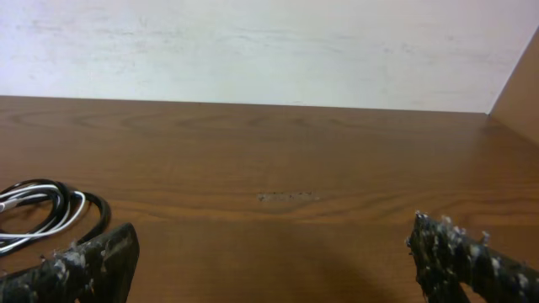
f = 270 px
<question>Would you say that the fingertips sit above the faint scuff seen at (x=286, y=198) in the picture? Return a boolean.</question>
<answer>false</answer>
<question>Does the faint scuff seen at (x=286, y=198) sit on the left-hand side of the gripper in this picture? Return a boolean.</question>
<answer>false</answer>
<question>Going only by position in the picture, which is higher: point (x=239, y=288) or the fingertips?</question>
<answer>the fingertips</answer>
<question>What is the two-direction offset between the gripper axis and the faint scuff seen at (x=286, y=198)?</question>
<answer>right by 24 mm, down by 134 mm</answer>
